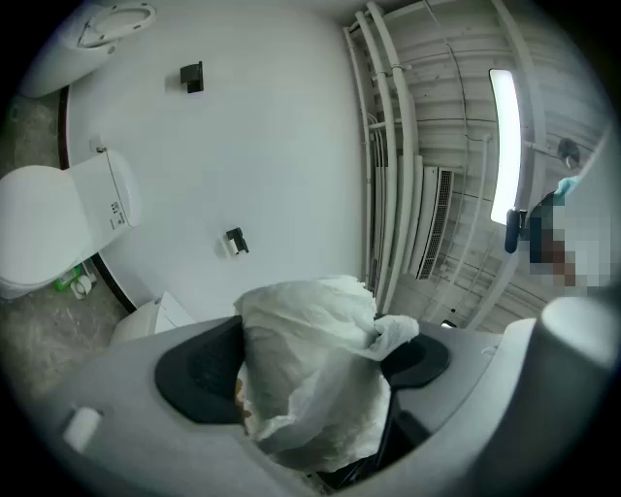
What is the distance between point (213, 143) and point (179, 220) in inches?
22.04

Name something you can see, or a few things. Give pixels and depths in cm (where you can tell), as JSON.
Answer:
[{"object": "roll", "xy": [306, 335]}, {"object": "holder", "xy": [236, 242], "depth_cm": 101.0}]

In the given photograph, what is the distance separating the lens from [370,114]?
1.24 m

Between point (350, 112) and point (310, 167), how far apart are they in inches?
33.67

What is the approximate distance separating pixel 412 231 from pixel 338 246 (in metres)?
0.91

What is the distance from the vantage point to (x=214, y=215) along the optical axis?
0.90 metres

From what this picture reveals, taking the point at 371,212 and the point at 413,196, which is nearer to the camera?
the point at 413,196

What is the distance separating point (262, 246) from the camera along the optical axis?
118.9cm

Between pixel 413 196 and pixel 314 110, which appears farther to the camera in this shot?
pixel 413 196

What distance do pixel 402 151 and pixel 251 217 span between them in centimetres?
169.1

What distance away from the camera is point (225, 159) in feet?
2.70

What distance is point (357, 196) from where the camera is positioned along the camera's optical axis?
1665 millimetres

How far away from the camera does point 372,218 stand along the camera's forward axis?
1835 mm

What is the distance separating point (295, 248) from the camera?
138.9cm

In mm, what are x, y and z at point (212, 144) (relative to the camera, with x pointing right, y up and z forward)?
(-647, 664, 733)

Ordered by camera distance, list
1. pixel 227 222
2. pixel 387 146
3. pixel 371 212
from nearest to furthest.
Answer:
1. pixel 227 222
2. pixel 387 146
3. pixel 371 212

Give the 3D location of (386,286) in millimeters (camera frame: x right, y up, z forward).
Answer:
(1205, -660, 2136)

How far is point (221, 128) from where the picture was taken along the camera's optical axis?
0.72m
